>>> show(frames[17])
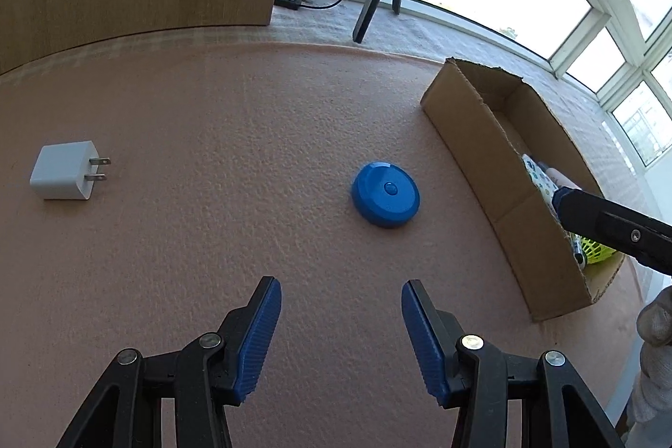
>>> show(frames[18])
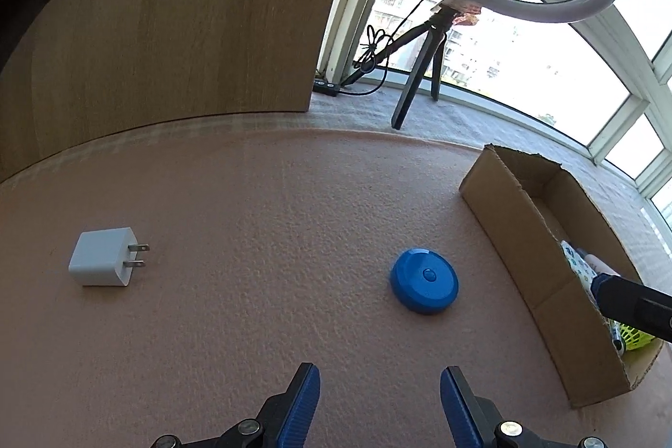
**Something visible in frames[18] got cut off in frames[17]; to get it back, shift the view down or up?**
up

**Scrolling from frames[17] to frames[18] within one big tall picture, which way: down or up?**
up

